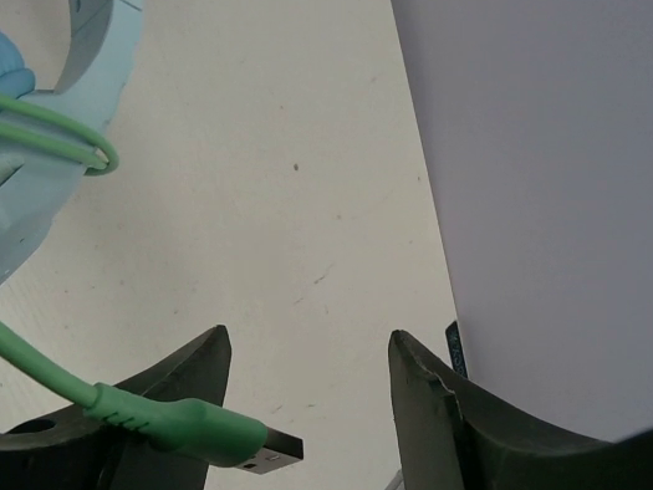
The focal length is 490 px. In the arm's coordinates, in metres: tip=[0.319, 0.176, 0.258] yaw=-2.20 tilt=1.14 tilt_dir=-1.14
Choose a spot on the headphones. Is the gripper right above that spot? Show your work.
Headphones: at (5, 193)
Spot straight below the gripper: (51, 317)
Offset right in the picture ≈ -0.074 m
Offset up in the picture ≈ 0.039 m
Picture right, in the arm's axes = (cos(yaw), sin(yaw)) = (cos(-2.20), sin(-2.20)) = (-0.589, -0.808)
Picture up, in the arm's axes = (-sin(yaw), cos(yaw)) = (0.808, -0.589)
Move = offset right * picture right + offset up * picture up = -0.074 * (-0.589, -0.808) + 0.039 * (0.808, -0.589) = (0.075, 0.037) m
New position = tip + move = (0.319, 0.176) + (0.075, 0.037) = (0.394, 0.213) m
Distance to move = sqrt(0.075^2 + 0.037^2) = 0.084 m
Lined up (within 0.02 m)? 0.084 >= 0.02, so no
